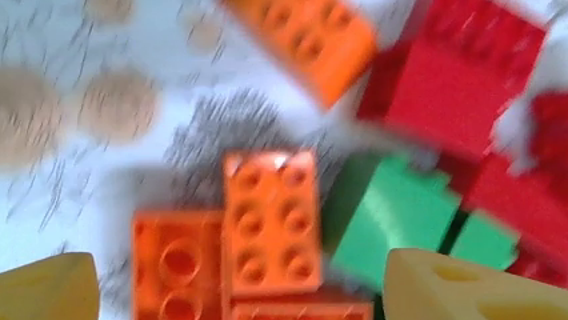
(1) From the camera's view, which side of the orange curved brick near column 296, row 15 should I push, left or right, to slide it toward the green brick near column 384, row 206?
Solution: Left
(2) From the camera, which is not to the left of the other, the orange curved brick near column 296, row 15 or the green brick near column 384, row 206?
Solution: The green brick
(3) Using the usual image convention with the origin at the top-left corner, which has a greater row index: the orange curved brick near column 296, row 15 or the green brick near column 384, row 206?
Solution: The green brick
